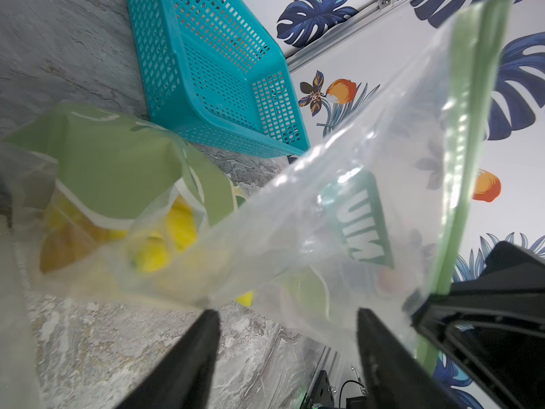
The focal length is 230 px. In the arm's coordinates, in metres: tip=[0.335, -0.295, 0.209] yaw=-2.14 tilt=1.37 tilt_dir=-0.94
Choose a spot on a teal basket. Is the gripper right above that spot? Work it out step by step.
Teal basket: at (220, 92)
Spot straight below the gripper: (60, 353)
Error right in the image ≈ 0.043 m
Error up in the image ≈ 0.408 m
Image right, in the arm's axes = (cos(yaw), sin(yaw)) = (cos(-2.14), sin(-2.14)) = (-0.539, -0.842)
Image up, in the arm's axes = (-sin(yaw), cos(yaw)) = (0.842, -0.539)
Move = error right · image right + error up · image up = 0.043 · (-0.539, -0.842) + 0.408 · (0.842, -0.539) = (0.320, -0.256) m
Target = tip + move = (0.335, -0.295) + (0.320, -0.256) = (0.655, -0.551) m
Length of the move = √(0.320² + (-0.256)²) = 0.410 m
Lined up (within 0.02 m)? 0.410 ≥ 0.02, so no
